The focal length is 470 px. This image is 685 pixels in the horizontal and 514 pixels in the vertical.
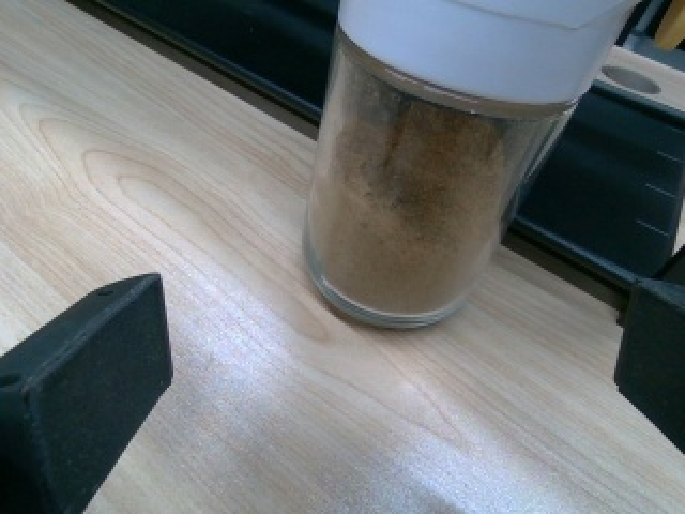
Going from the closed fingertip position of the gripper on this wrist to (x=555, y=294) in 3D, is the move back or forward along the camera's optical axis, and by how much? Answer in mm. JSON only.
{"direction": "forward", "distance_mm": 32}

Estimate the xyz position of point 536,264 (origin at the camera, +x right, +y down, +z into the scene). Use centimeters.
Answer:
(6.4, 0.2, 15.4)

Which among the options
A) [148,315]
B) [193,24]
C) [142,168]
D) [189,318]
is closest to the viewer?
[148,315]

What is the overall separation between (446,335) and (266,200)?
2.78 inches

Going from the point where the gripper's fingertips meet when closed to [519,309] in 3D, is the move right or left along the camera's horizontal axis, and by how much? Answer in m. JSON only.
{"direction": "right", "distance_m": 0.042}

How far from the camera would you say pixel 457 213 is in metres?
0.09

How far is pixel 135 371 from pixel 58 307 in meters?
0.06

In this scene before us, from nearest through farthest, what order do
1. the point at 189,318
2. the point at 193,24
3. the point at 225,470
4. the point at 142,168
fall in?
the point at 225,470 → the point at 189,318 → the point at 142,168 → the point at 193,24

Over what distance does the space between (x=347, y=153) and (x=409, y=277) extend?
31 millimetres

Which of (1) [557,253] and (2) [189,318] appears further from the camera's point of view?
(1) [557,253]

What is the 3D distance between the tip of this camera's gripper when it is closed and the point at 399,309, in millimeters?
7

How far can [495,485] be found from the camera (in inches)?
3.87

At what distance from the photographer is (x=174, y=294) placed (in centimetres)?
11.8

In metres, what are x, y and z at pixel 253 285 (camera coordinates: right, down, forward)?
(-0.024, 0.008, 0.125)

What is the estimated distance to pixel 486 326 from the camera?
13.0cm

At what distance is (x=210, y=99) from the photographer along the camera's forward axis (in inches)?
7.48

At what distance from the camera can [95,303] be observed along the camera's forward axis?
0.07 metres

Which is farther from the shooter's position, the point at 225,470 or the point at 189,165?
the point at 189,165

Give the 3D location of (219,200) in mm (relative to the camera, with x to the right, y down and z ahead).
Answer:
(-39, -18, 147)

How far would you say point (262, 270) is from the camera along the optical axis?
0.425 ft

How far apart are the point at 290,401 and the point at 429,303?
1.57 inches

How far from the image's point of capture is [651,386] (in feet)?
0.23

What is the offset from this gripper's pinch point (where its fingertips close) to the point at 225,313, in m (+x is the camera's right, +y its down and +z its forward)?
(-0.040, 0.008, 0.005)

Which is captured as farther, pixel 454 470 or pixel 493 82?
pixel 454 470

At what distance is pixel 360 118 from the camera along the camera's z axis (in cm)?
8.7

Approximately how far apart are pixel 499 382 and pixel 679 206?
115 mm

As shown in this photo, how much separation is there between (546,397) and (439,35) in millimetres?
92
